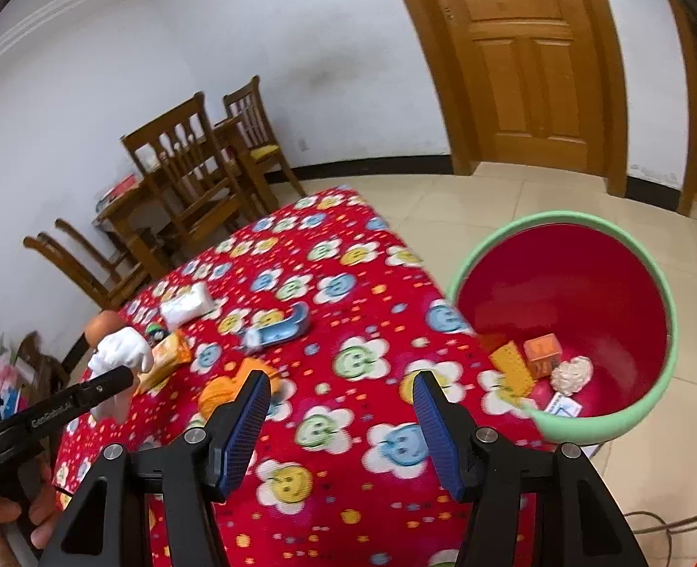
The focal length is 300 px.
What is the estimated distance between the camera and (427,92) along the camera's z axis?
1.29 metres

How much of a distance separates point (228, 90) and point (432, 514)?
2.72 meters

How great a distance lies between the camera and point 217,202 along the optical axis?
1.27 meters

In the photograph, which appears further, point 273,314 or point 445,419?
point 273,314

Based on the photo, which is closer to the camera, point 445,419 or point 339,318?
point 445,419

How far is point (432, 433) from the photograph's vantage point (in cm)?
8.1

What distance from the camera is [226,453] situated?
62 mm

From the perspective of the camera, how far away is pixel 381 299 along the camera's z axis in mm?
238

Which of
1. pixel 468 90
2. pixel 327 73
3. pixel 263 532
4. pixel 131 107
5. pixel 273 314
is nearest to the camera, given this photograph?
pixel 263 532

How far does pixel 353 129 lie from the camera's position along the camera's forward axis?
5.672 feet

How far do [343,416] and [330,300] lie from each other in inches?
4.39

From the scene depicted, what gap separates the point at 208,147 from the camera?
1.13 meters

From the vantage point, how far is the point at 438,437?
7.4 cm

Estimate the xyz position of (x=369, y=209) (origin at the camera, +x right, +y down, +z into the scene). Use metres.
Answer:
(0.026, -0.093, 0.371)

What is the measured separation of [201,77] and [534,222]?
286.4 cm

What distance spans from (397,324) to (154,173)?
1.20m

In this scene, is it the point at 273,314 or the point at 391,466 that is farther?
the point at 273,314

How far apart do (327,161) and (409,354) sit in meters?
2.08

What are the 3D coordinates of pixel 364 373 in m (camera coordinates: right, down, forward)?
(0.011, 0.060, 0.194)

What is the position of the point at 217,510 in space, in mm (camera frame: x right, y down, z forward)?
(-87, 149, 142)

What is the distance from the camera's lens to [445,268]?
1057mm

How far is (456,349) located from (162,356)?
27.6 cm

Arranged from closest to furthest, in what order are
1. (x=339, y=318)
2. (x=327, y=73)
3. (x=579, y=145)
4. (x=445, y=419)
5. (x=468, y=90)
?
1. (x=445, y=419)
2. (x=339, y=318)
3. (x=579, y=145)
4. (x=468, y=90)
5. (x=327, y=73)
